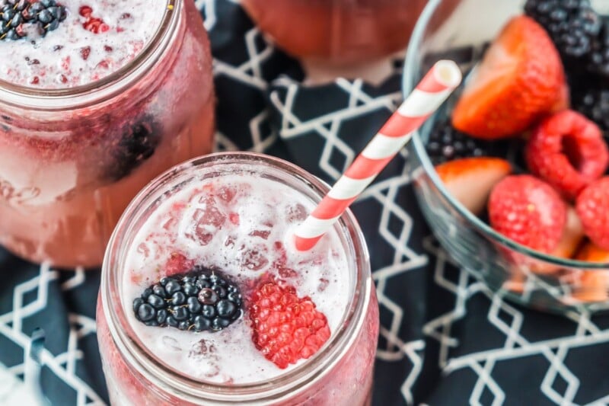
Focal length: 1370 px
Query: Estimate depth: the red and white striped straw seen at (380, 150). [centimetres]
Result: 32.0 centimetres from the camera.
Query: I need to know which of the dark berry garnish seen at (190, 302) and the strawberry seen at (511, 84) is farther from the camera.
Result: The strawberry is farther.
